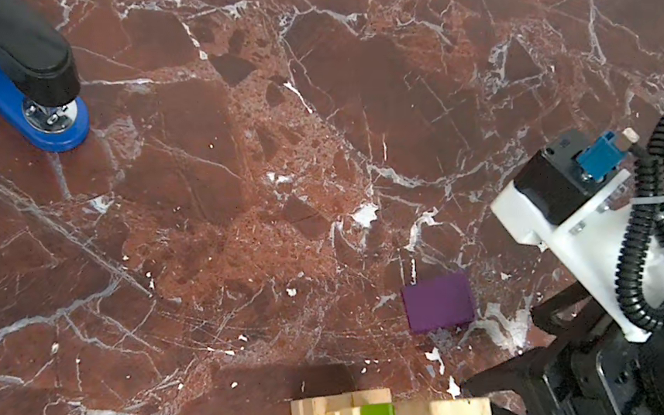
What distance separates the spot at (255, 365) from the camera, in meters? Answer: That's 0.299 m.
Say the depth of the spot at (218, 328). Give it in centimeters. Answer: I'd say 29.7 cm.
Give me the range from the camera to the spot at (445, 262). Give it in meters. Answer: I'd estimate 0.384 m.
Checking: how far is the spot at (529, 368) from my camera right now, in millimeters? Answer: 257 mm from the camera.
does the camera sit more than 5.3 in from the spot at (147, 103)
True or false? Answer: True
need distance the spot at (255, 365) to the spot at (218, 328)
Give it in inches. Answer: My estimate is 1.2 in.
